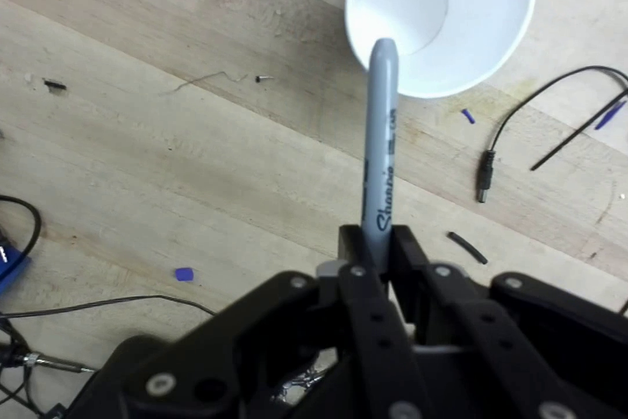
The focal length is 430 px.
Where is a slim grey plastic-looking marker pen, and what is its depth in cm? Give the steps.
Location: (381, 145)
Opposite edges: (364, 155), (394, 156)
Size in pixels = √((394 - 364)² + (156 - 155)²) = 30 px
Physical size ≈ 1.1 cm
Depth = focal length × physical size / size in pixels = 430 × 1.1 / 30 = 15.8 cm
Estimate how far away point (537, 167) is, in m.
0.352
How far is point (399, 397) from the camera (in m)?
0.073
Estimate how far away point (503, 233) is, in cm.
38.2
